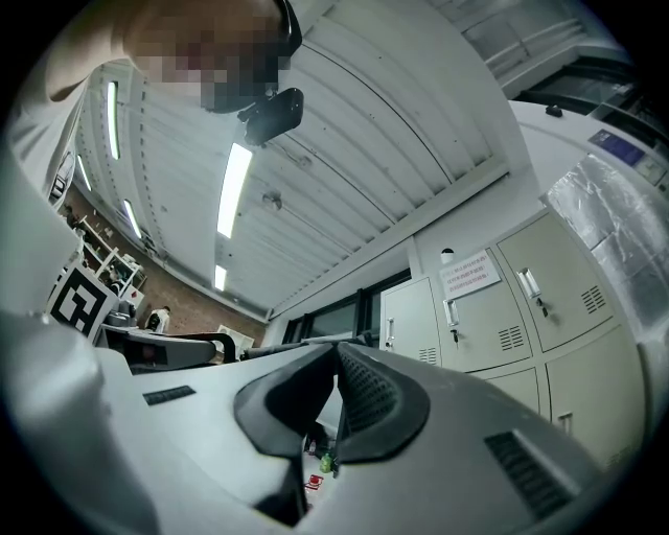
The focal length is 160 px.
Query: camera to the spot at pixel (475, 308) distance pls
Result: Approx. 1.4 feet
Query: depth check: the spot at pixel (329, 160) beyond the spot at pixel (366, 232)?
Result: No
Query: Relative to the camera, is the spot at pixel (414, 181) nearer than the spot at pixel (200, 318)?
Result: Yes
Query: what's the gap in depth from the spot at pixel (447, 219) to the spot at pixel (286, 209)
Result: Approx. 1.8 feet
